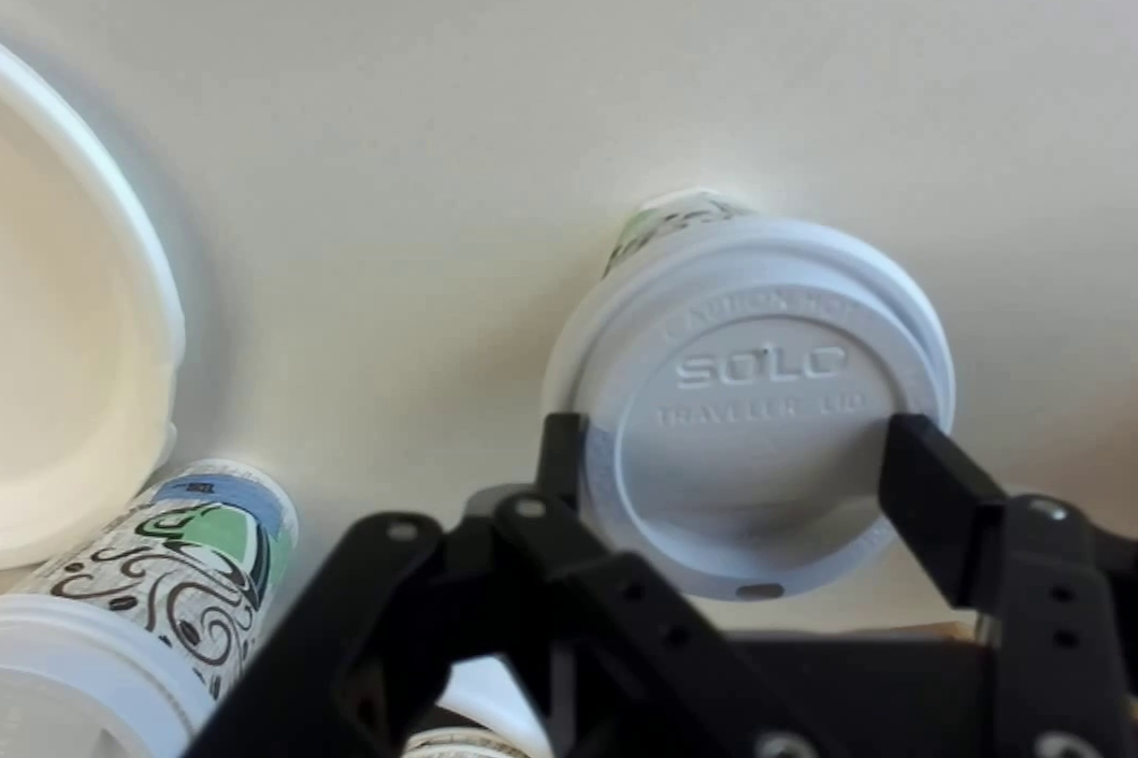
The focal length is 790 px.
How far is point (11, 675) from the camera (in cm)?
20.8
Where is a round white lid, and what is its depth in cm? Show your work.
Pixel: (763, 416)
Endpoints: (578, 305), (878, 476)
Apparent span = sqrt((878 - 578)**2 + (476 - 305)**2) = 345 px
True span ~ 7.3 cm
Distance = focal length * true span / apparent span = 790 * 7.3 / 345 = 16.7 cm
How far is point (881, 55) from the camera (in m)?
0.259
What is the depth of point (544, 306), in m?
0.296
